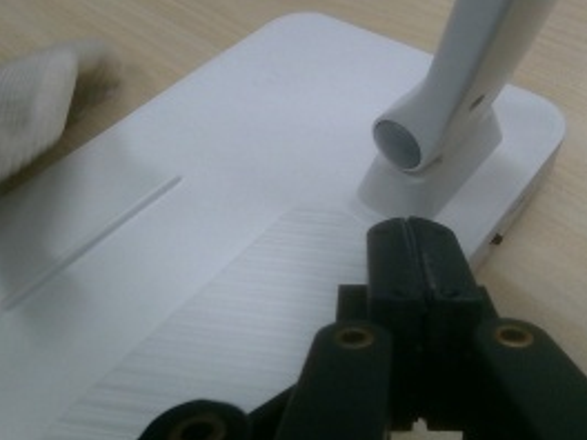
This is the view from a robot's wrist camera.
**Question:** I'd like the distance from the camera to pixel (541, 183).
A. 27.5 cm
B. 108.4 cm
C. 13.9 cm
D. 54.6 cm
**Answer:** C. 13.9 cm

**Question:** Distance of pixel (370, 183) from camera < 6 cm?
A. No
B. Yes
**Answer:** A. No

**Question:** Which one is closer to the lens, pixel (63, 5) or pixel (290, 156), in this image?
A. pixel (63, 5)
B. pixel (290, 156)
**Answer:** B. pixel (290, 156)

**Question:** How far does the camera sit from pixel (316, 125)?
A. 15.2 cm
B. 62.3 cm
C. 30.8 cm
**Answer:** A. 15.2 cm

